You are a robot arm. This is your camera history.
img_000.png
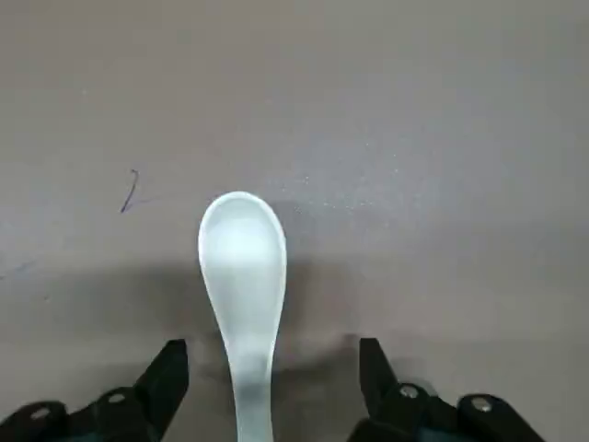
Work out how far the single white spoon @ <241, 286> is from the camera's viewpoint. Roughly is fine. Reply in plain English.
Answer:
Roughly 146 mm from the viewpoint.
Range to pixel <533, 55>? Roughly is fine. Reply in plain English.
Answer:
That's 167 mm.
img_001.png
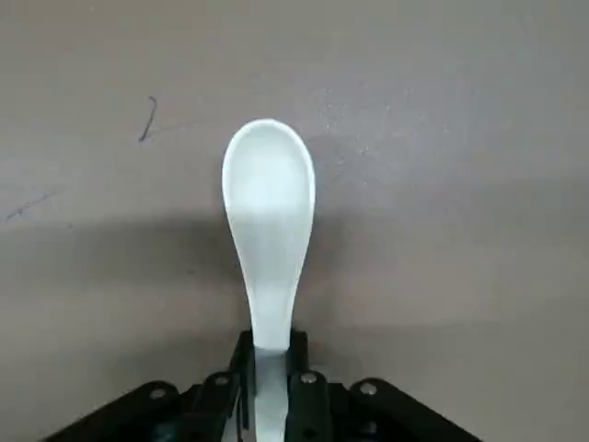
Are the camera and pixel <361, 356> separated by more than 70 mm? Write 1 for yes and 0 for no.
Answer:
1
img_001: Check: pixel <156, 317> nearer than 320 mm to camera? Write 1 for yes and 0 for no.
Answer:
1
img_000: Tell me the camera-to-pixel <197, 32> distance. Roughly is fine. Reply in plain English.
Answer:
Pixel <197, 32> sits about 165 mm away.
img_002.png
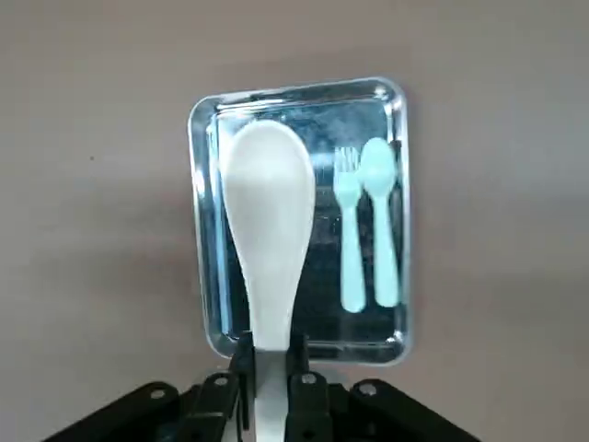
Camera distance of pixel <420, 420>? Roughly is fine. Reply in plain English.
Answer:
Pixel <420, 420> sits about 87 mm away.
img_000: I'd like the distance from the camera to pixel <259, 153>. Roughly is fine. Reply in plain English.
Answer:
Maybe 162 mm.
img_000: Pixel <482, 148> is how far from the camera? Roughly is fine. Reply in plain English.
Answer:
Maybe 164 mm.
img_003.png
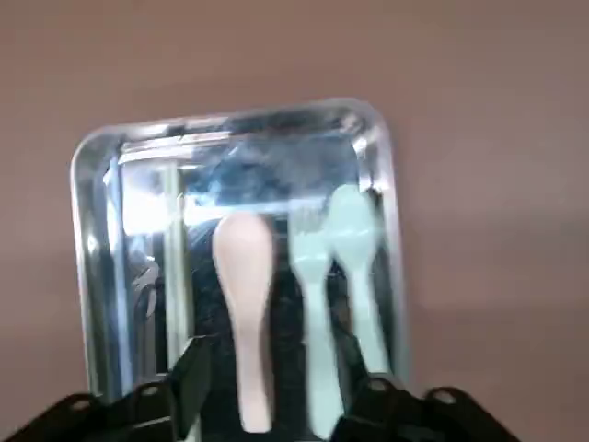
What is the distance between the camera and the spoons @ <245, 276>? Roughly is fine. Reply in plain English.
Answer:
I'd say 233 mm.
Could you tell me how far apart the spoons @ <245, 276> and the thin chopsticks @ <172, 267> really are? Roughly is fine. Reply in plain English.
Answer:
That's roughly 55 mm.
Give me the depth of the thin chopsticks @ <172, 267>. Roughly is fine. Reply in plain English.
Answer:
The camera is 247 mm from the thin chopsticks @ <172, 267>.
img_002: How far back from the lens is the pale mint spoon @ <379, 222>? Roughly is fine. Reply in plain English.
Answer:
Maybe 331 mm.
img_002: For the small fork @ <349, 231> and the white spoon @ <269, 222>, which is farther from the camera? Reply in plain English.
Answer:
The small fork is the more distant one.
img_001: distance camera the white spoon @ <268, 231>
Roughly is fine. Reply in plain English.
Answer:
It's about 145 mm away.
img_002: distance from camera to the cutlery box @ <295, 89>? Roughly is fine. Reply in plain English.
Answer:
Somewhere near 334 mm.
